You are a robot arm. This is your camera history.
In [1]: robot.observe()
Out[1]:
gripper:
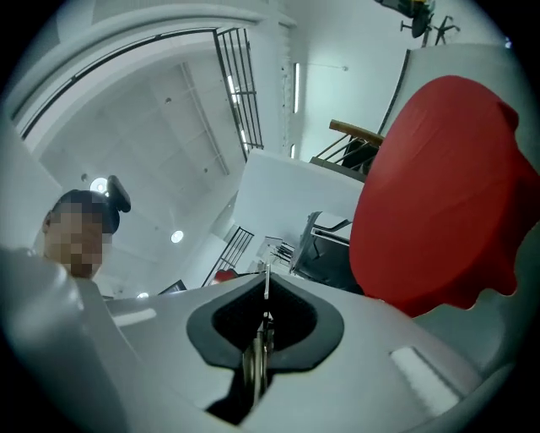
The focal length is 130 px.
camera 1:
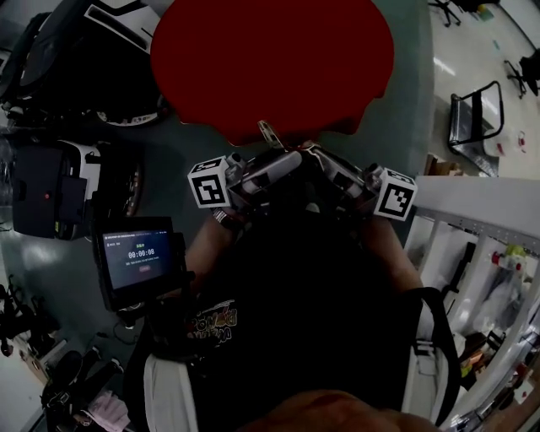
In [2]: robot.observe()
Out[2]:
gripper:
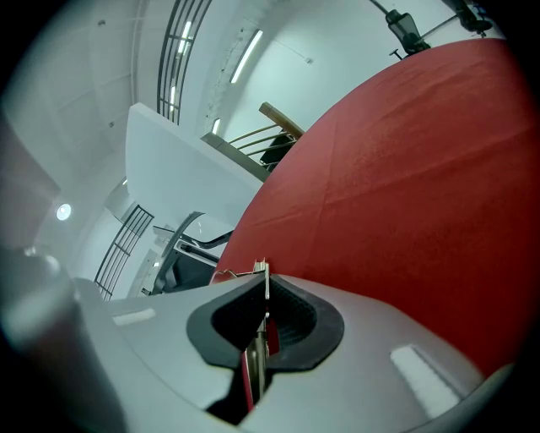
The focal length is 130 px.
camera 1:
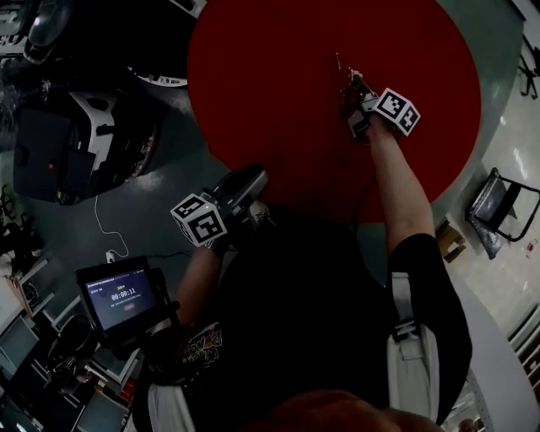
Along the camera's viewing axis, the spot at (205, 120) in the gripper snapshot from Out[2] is 8 feet out.
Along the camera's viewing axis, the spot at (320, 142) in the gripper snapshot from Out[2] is 1 foot out.
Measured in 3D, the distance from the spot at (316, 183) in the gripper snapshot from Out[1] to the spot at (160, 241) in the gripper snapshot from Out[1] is 21 feet.
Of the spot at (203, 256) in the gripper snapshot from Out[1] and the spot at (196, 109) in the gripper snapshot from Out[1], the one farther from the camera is the spot at (203, 256) in the gripper snapshot from Out[1].
